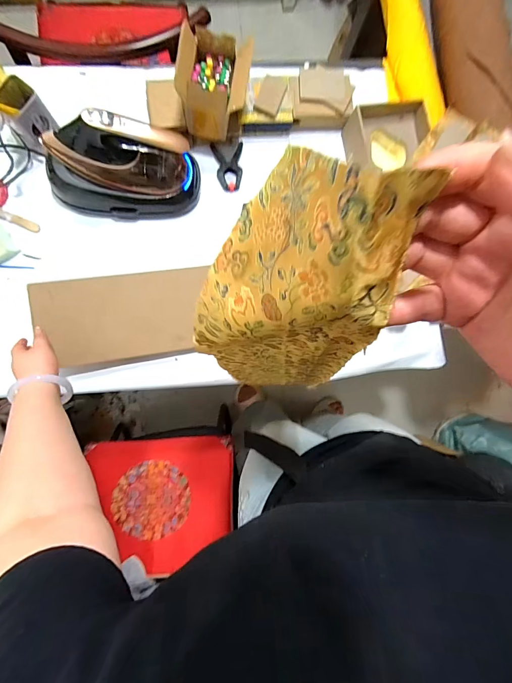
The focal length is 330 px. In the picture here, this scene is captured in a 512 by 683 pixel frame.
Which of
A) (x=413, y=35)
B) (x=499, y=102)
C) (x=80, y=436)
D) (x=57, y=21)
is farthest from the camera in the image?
(x=80, y=436)

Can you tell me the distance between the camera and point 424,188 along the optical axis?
0.130 metres

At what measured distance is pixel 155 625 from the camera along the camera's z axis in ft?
0.650

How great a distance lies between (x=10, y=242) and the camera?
2.290 ft

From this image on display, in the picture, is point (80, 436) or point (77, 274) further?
point (80, 436)

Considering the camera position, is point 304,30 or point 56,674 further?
point 304,30

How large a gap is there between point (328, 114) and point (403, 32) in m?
0.302

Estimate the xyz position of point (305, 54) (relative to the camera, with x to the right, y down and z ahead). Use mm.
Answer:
(257, -1478, 1727)

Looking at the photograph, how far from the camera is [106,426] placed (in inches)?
58.47

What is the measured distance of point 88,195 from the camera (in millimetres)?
679

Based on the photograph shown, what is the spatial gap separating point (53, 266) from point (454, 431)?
1593 millimetres

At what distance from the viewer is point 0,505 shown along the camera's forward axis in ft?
1.140

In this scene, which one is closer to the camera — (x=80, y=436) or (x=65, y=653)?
(x=65, y=653)

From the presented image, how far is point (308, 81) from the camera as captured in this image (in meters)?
0.734

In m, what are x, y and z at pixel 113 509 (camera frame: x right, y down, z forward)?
(-0.414, 0.489, 0.972)

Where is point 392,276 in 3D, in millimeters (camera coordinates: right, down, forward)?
(63, -30, 153)

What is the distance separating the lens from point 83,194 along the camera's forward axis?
679 mm

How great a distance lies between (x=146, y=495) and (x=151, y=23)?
1.459 m

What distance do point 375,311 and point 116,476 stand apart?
1.061 m

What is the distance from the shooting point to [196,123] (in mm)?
681

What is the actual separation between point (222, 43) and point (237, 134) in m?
0.160

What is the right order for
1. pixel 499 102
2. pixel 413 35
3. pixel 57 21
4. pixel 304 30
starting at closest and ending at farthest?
pixel 499 102 < pixel 413 35 < pixel 57 21 < pixel 304 30

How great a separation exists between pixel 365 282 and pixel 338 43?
1.794 m
